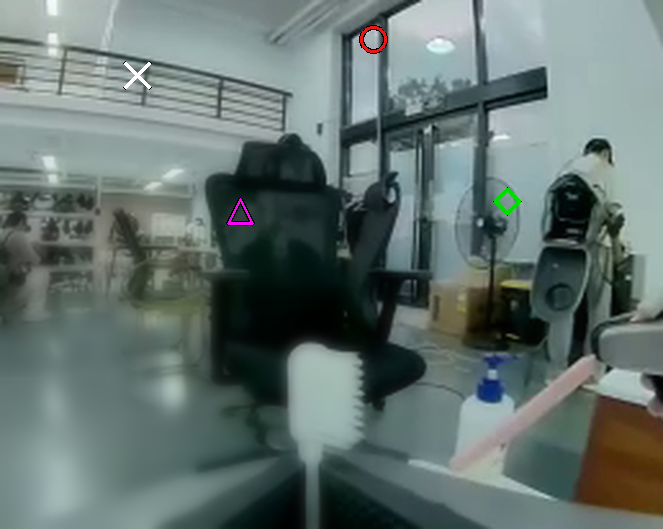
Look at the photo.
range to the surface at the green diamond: 368 cm
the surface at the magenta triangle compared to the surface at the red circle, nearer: the surface at the magenta triangle
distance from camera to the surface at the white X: 538 cm
